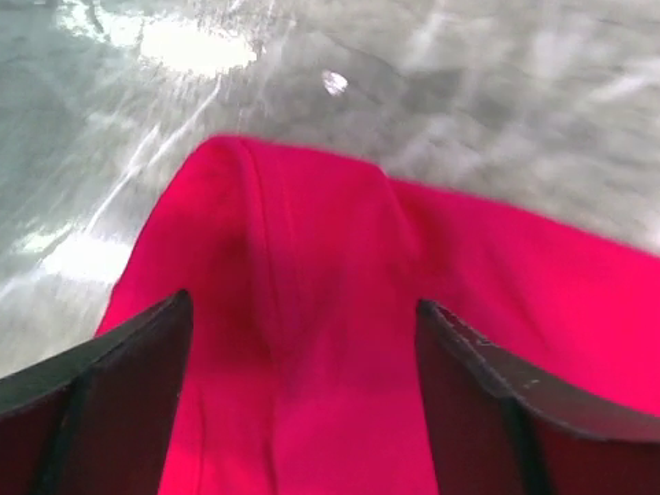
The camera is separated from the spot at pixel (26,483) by 6.9 cm.
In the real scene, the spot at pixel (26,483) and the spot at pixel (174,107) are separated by 11.4 cm, point to point.
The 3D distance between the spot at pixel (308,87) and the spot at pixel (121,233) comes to 7.3 cm.
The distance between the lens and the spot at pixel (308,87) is 16.0 cm.
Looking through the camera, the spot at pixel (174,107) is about 15.7 cm away.
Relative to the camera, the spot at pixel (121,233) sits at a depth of 16.5 cm.
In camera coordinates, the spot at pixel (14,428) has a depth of 6.6 cm.
